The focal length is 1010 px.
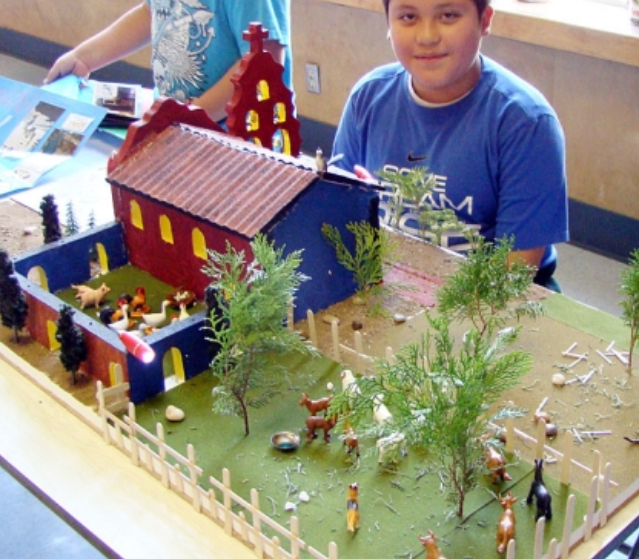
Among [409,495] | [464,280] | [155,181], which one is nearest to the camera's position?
[409,495]

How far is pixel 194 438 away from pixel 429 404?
38cm

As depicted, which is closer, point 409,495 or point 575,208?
point 409,495

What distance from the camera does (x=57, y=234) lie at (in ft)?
6.44

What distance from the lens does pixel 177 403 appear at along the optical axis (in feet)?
5.04

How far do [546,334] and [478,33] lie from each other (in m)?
0.67

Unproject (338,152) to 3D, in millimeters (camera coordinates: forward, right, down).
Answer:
(2400, 46, -301)

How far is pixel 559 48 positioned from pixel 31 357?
2330 millimetres

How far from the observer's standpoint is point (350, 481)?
135cm

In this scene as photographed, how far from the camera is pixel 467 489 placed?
1.28m

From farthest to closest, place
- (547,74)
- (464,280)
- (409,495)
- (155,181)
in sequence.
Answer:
1. (547,74)
2. (155,181)
3. (464,280)
4. (409,495)

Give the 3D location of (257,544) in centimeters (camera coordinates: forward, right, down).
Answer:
(126, -8, 33)

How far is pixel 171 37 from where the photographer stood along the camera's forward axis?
2.71 m

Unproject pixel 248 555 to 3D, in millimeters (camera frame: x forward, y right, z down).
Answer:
(1267, -89, 343)

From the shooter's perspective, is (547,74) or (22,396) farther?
(547,74)

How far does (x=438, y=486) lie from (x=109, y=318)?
69cm

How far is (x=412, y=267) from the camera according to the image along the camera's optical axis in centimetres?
191

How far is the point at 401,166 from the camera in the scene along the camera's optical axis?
2207mm

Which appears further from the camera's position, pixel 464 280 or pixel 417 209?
pixel 417 209

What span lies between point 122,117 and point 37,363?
3.84 ft

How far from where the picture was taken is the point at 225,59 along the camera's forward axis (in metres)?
2.65

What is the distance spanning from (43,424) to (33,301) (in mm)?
264

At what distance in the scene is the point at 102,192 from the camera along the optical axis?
7.73 ft
